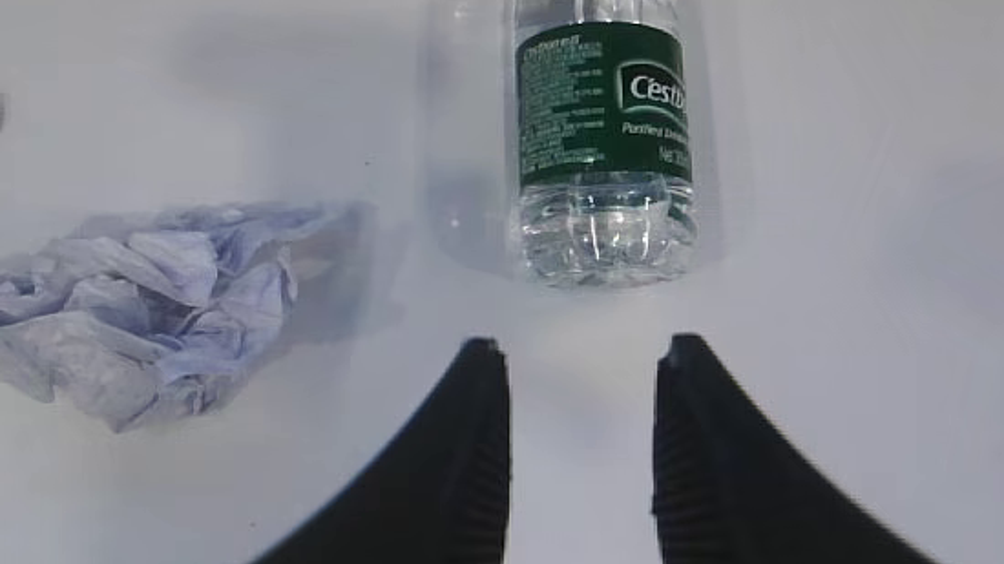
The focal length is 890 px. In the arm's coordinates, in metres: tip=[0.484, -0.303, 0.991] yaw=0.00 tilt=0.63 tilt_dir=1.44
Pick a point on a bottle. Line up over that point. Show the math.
Bottle: pixel (606, 183)
Where the gripper would land: (515, 358)
Offset right in the image ≈ 0.026 m
Offset up in the image ≈ 0.054 m
Image right, in the arm's axes = (cos(yaw), sin(yaw)) = (cos(0.00), sin(0.00)) = (1.000, 0.000)
Image up, in the arm's axes = (-sin(yaw), cos(yaw)) = (0.000, 1.000)
Move = offset right · image right + offset up · image up = 0.026 · (1.000, 0.000) + 0.054 · (0.000, 1.000) = (0.026, 0.054) m
New position = tip + move = (0.484, -0.303) + (0.026, 0.054) = (0.510, -0.249) m
Length of the move = √(0.026² + 0.054²) = 0.060 m
Lined up before the move (within 0.02 m)? 0.060 ≥ 0.02, so no
